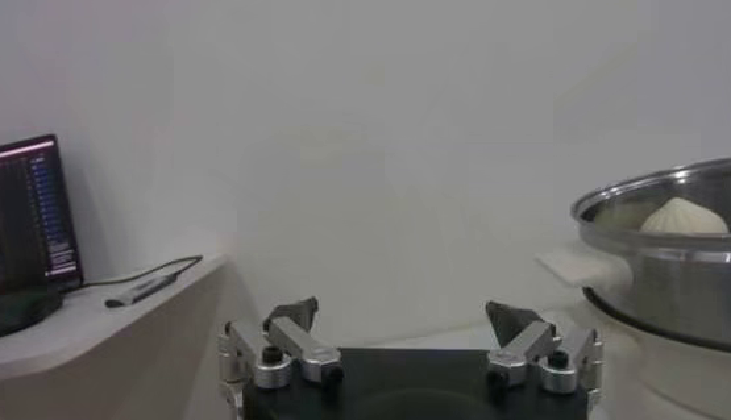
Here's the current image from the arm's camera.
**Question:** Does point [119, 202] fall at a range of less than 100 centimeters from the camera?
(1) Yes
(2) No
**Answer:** 1

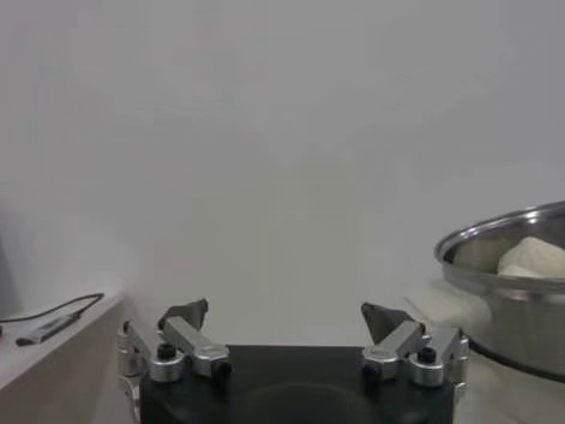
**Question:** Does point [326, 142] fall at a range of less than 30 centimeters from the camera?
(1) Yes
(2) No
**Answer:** 2

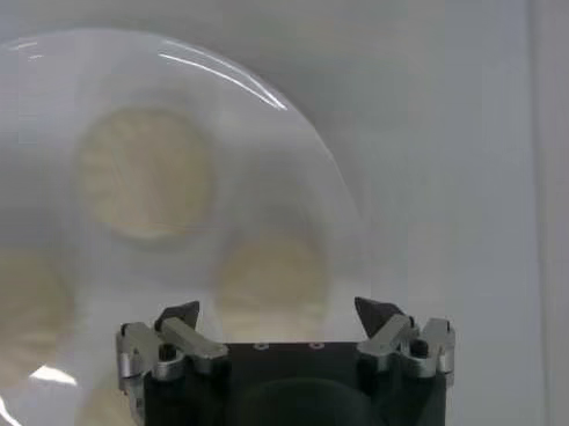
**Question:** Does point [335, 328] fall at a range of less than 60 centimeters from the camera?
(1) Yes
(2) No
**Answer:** 1

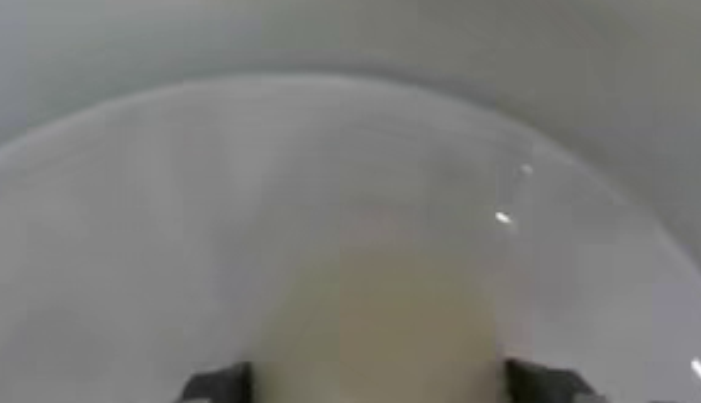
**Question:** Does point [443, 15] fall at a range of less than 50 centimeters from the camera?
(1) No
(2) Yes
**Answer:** 2

